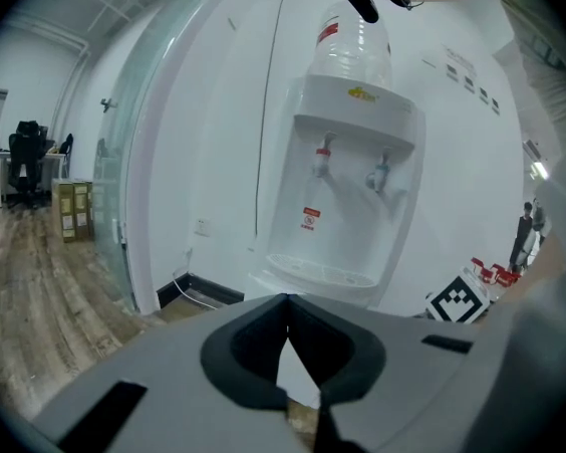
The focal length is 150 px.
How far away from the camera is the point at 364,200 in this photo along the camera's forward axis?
281mm

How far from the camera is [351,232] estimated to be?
0.296m

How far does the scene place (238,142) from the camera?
21.40 inches

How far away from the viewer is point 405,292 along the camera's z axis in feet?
1.789

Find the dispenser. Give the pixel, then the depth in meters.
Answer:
[345, 185], 0.284 meters

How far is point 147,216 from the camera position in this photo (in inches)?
16.87

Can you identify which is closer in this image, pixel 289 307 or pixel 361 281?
pixel 289 307

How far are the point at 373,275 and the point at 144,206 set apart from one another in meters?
0.703

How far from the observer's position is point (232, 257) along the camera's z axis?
25.41 inches

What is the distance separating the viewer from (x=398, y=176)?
0.250 m

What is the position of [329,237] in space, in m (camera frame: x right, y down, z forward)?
(0.097, 0.023, 0.306)

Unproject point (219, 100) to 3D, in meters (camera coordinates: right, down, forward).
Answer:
(-0.280, -0.552, 0.517)

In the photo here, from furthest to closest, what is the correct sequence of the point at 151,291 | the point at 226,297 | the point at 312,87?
the point at 226,297 → the point at 151,291 → the point at 312,87

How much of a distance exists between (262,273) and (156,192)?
487 millimetres

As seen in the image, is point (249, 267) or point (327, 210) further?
point (249, 267)

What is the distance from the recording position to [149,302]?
18.79 inches

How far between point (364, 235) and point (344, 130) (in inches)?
8.40

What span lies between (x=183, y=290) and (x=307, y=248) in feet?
2.348
